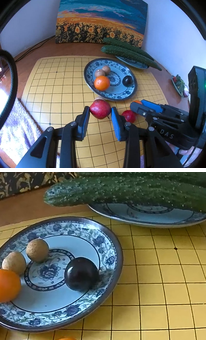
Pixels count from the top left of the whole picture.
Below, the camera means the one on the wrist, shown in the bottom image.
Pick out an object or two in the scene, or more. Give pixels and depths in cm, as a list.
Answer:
- blue patterned plate [93,303]: 14.9 cm
- dark plum [81,273]: 15.3 cm

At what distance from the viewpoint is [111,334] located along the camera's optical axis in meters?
0.140

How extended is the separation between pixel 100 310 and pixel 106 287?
20 millimetres

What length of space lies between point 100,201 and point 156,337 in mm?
155

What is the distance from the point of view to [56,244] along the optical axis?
8.46 inches

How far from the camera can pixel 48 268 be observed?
19.0 centimetres

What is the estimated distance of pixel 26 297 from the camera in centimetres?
16.6

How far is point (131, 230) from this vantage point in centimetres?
22.6

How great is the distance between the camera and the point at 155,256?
19.3 centimetres

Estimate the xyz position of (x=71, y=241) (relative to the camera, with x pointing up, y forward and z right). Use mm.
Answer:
(18, 216, -35)

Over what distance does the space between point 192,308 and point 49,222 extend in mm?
189

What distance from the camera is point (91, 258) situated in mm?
193

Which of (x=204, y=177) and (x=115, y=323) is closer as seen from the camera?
(x=115, y=323)

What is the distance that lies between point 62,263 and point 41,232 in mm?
65

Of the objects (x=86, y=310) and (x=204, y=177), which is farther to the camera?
(x=204, y=177)

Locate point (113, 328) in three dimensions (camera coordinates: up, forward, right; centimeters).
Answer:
(-5.7, 14.3, 0.9)

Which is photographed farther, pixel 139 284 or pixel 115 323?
pixel 139 284

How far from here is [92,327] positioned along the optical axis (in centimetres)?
14.5
